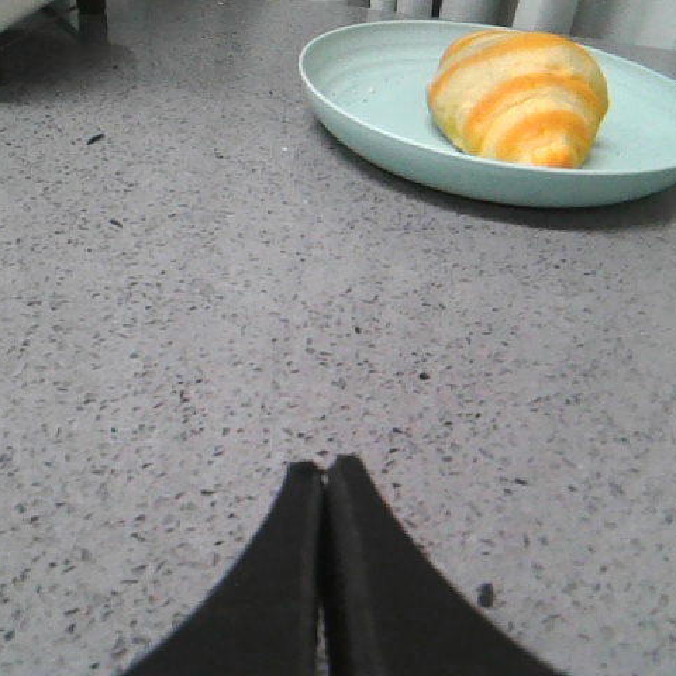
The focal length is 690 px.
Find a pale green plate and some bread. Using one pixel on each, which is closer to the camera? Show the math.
Pale green plate: pixel (368, 106), depth: about 36.4 cm
Bread: pixel (520, 97), depth: about 29.4 cm
Compare the depths: 29.4 < 36.4
Closer to the camera: bread
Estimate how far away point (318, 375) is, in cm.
19.9
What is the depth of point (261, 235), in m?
0.257
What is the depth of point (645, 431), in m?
0.194
